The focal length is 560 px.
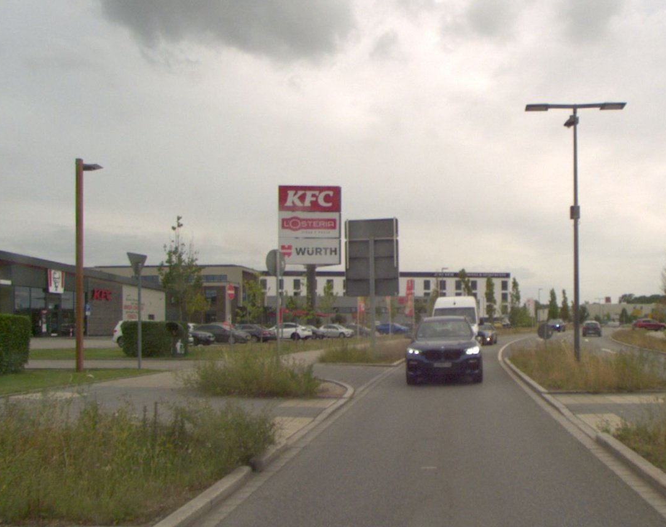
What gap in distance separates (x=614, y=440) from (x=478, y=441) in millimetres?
1792

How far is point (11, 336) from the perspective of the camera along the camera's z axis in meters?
15.7

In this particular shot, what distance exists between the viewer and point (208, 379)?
38.1ft

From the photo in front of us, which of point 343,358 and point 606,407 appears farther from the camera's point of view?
point 343,358

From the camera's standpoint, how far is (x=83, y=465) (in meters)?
5.54

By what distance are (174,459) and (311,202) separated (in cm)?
7212

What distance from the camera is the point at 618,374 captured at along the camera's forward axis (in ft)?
33.9

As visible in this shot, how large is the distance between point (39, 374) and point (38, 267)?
36783 mm

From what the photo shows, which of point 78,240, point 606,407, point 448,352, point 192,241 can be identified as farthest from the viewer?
point 192,241

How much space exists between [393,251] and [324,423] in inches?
675

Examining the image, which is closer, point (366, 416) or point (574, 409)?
point (574, 409)

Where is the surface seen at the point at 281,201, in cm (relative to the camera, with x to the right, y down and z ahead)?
(-568, -793, 7798)

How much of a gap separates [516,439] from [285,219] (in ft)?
235

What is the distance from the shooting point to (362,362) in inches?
790

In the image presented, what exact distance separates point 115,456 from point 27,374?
13.5m

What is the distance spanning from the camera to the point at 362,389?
1345cm

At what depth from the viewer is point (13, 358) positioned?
15.8 meters

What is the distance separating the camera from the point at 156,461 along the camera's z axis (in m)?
6.29

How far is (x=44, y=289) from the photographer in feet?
169

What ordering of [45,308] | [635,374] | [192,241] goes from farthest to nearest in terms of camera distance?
[45,308] > [192,241] > [635,374]

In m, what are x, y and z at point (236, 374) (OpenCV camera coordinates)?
(-1.73, 2.18, 11.24)

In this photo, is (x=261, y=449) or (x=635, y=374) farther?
(x=635, y=374)

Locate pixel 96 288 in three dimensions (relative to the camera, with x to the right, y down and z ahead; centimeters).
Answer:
(-2107, 269, 5743)
